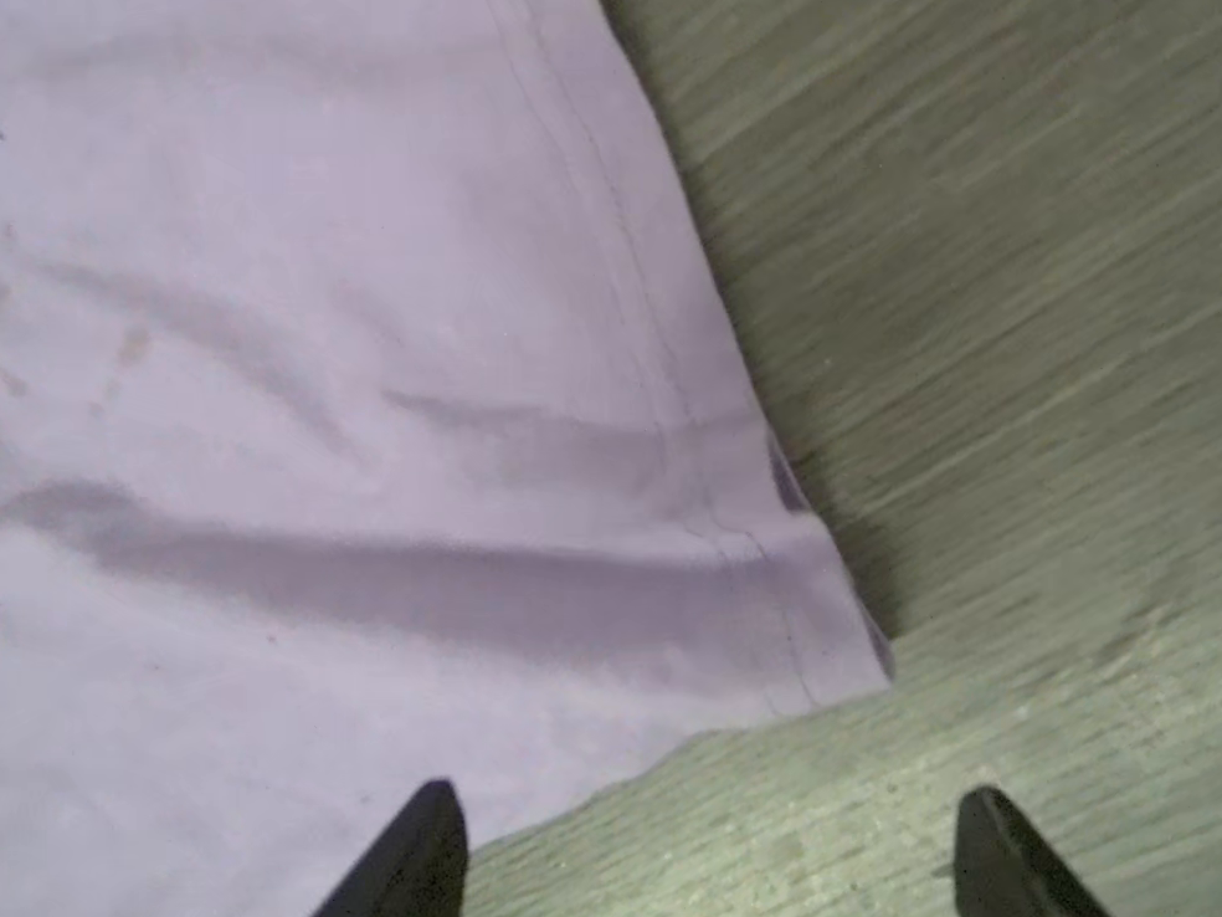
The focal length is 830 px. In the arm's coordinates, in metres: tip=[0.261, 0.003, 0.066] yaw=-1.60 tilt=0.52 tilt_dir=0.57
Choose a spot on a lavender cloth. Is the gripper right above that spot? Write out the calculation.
Lavender cloth: pixel (178, 464)
Where the gripper would land: (796, 650)
Offset right in the picture ≈ -0.133 m
Offset up in the picture ≈ 0.025 m
Picture right, in the arm's axes = (cos(yaw), sin(yaw)) = (cos(-1.60), sin(-1.60)) = (-0.029, -1.000)
Picture up, in the arm's axes = (-sin(yaw), cos(yaw)) = (1.000, -0.029)
Move = offset right × picture right + offset up × picture up = -0.133 × (-0.029, -1.000) + 0.025 × (1.000, -0.029) = (0.029, 0.132) m
New position = tip + move = (0.261, 0.003) + (0.029, 0.132) = (0.290, 0.135) m
Length of the move = √(0.029² + 0.132²) = 0.135 m
Lined up (within 0.02 m)? 0.135 ≥ 0.02, so no
